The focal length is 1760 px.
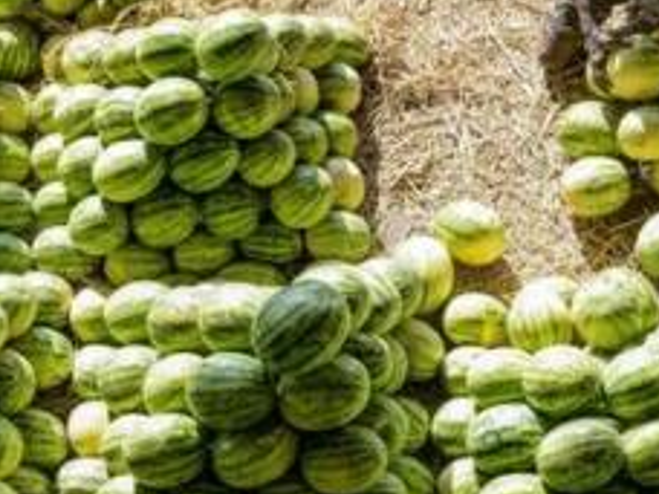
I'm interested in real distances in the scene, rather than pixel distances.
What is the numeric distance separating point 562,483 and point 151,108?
1.74 meters

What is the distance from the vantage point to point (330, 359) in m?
4.78

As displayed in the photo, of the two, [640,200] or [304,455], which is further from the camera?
[640,200]

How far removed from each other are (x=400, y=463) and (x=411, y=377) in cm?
35

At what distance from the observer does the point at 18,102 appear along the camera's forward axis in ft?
19.8

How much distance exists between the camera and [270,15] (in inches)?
236

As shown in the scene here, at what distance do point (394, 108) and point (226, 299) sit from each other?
5.07 feet

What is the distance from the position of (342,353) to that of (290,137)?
1070 mm

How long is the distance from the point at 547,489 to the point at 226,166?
1.47m

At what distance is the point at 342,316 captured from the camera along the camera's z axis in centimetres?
473

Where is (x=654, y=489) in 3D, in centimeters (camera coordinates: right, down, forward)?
(92, 69, 496)

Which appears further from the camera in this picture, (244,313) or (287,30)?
(287,30)

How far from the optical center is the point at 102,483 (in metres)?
5.14

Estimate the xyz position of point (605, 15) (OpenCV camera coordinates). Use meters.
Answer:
(0.94, -0.79, 6.08)

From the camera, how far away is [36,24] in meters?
6.41

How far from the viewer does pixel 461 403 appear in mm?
5299

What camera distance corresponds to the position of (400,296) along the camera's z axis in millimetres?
5365

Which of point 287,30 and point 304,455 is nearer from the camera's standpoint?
point 304,455

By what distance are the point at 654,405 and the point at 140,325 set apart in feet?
5.15

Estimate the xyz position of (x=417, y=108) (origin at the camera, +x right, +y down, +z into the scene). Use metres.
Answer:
(0.31, -0.49, 6.28)

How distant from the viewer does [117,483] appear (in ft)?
16.5
